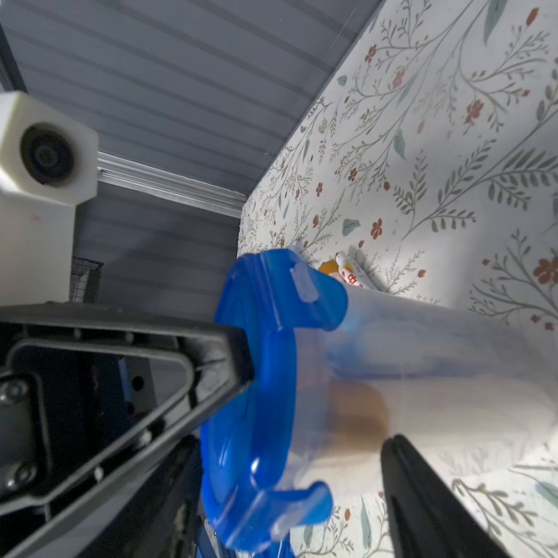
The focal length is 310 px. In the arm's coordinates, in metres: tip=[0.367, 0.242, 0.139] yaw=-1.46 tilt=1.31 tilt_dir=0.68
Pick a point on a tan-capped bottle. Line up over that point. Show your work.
Tan-capped bottle: pixel (357, 416)
Where the gripper would land: (298, 452)
Gap right in the image ≈ 0.017 m
Gap up in the image ≈ 0.008 m
Image right, in the arm's axes = (cos(yaw), sin(yaw)) = (cos(-1.46), sin(-1.46)) = (0.111, -0.994)
Image up, in the arm's axes = (-sin(yaw), cos(yaw)) = (0.994, 0.111)
Move = gap right × image right + gap up × image up = 0.017 × (0.111, -0.994) + 0.008 × (0.994, 0.111) = (0.010, -0.016) m
New position = tip + move = (0.367, 0.242) + (0.010, -0.016) = (0.377, 0.226) m
Distance to move = √(0.010² + (-0.016)²) = 0.019 m
Lined up before moving (within 0.02 m)? 0.019 < 0.02, so yes
